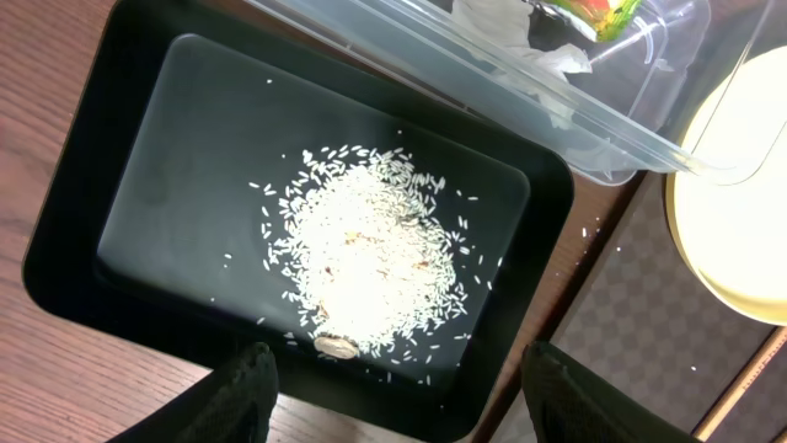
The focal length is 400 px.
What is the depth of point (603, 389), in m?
0.067
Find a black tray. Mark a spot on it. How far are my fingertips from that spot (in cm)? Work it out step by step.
Where the fingertips would meet: at (392, 363), depth ≈ 9.5 cm
Black tray: at (181, 106), depth ≈ 24.8 cm
Ahead = object depth - fingertip depth = 24.8 - 9.5 = 15.3 cm
Right of the fingertips ≈ -13.4 cm
Down from the fingertips ≈ -10.6 cm
Distance = sqrt(ahead^2 + right^2 + down^2) = sqrt(15.3^2 + (-13.4)^2 + (-10.6)^2) = 22.9 cm
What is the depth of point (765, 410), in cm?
29.3
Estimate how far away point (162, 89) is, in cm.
24.6
